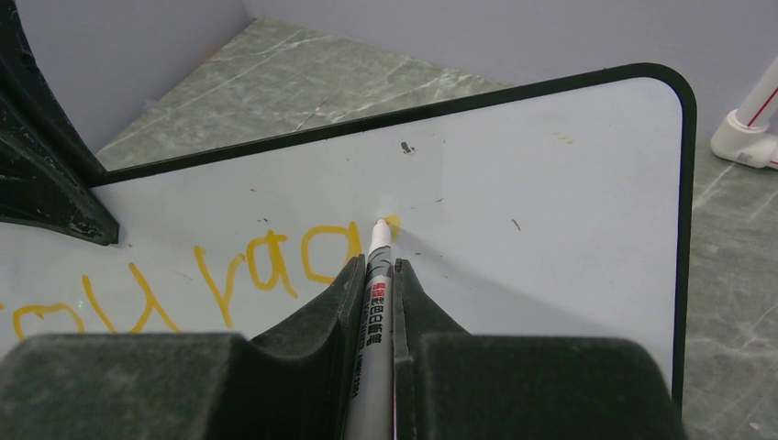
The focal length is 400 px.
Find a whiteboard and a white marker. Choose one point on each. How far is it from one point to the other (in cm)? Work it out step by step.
Whiteboard: pixel (530, 178), depth ≈ 17.1 cm
White marker: pixel (371, 398), depth ≈ 8.0 cm
Gap across the image ≈ 8.3 cm
Depth gap = 17.1 − 8.0 = 9.1 cm
Distance = √(gap across the image² + depth gap²) = √(8.3² + 9.1²) = 12.3 cm
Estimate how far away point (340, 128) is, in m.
0.167
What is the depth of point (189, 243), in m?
0.194
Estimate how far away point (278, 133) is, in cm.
56.3
